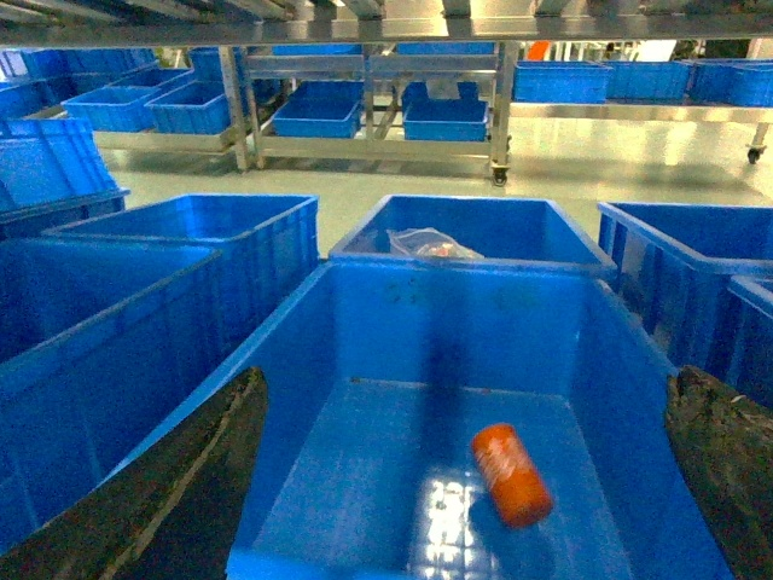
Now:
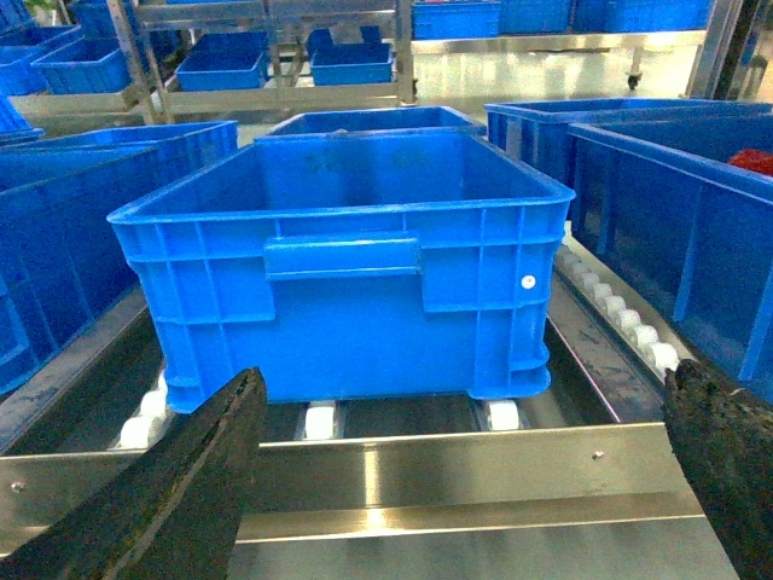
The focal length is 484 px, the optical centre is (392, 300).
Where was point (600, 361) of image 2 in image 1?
out of view
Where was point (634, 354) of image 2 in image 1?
out of view
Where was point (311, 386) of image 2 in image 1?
out of view
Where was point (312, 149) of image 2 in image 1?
[396, 277]
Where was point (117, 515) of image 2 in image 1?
on the gripper
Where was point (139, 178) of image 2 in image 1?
[195, 294]
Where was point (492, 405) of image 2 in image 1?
out of view
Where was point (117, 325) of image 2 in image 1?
hidden
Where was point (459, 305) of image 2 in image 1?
out of view
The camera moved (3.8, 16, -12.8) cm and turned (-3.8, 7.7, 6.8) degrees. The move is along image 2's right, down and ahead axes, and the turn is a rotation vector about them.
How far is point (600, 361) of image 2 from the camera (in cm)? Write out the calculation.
In image 1: out of view, so can't triangulate
Estimated depth: about 40.2 cm
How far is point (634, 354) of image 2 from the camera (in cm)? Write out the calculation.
In image 1: out of view, so can't triangulate
Estimated depth: about 47.3 cm
